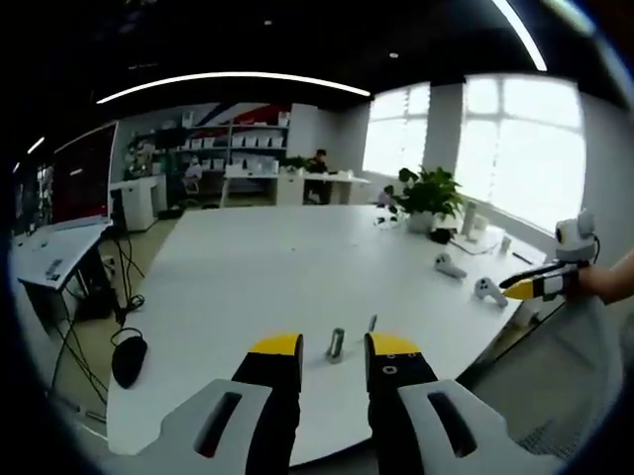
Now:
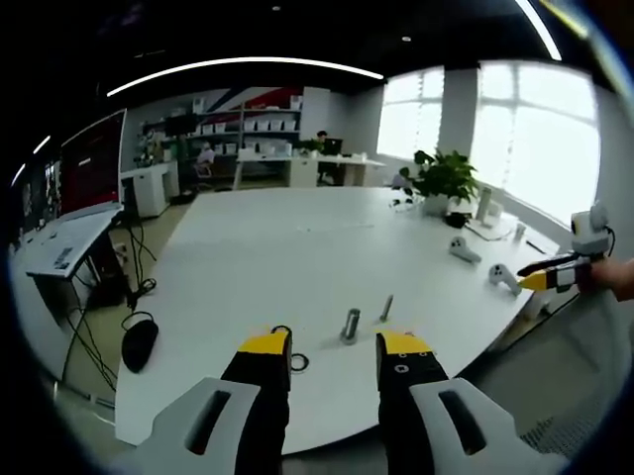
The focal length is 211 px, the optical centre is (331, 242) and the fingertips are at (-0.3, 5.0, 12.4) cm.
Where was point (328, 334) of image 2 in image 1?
[313, 354]
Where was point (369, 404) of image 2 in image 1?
[359, 418]
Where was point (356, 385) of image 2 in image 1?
[345, 400]
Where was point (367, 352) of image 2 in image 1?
[354, 369]
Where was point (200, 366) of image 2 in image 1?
[191, 382]
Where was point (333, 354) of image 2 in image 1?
[319, 373]
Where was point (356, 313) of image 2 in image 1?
[340, 332]
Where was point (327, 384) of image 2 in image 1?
[315, 401]
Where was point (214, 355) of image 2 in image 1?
[204, 371]
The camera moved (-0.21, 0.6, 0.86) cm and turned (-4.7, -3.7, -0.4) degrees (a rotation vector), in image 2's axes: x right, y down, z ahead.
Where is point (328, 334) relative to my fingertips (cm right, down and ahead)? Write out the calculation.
In image 1: (313, 354)
Lens distortion: small
Corrected for the turn = (313, 354) rotated by (4.7, 3.7, 0.4) degrees = (326, 332)
Shift in x = 326 - 328 = -2 px, too small to triangulate
Estimated depth ≈ 33.4 cm
Right of the camera ≈ -0.5 cm
Down from the camera ≈ 15.8 cm
Offset = (right, down, depth) - fingertips = (-0.5, 15.8, 33.4) - (-0.3, 5.0, 12.4) = (-0.2, 10.8, 21.0) cm
Between the fingers? no
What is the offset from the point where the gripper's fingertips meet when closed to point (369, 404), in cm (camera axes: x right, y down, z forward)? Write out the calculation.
In image 1: (359, 418)
Lens distortion: too large to triangulate
Estimated depth ≈ 22.3 cm
Right of the camera ≈ 5.3 cm
Down from the camera ≈ 22.4 cm
Offset = (right, down, depth) - fingertips = (5.3, 22.4, 22.3) - (-0.3, 5.0, 12.4) = (5.6, 17.4, 9.9) cm
Between the fingers? no
